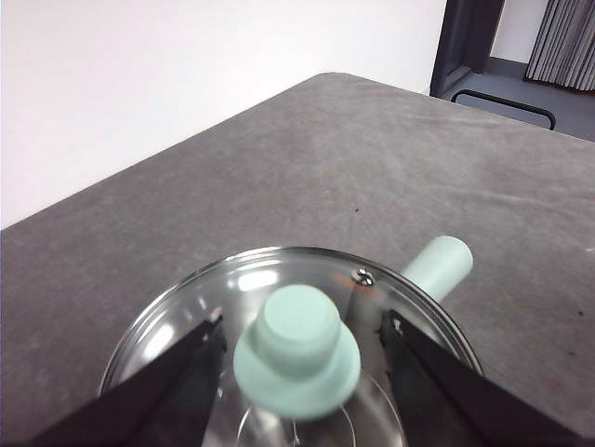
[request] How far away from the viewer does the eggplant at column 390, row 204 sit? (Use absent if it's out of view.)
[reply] absent
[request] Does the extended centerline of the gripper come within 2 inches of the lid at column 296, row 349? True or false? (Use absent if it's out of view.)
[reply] true
